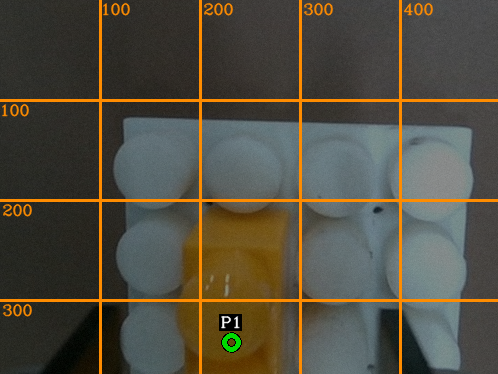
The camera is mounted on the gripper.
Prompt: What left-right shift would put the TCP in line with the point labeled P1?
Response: Left by 0.1 inches.

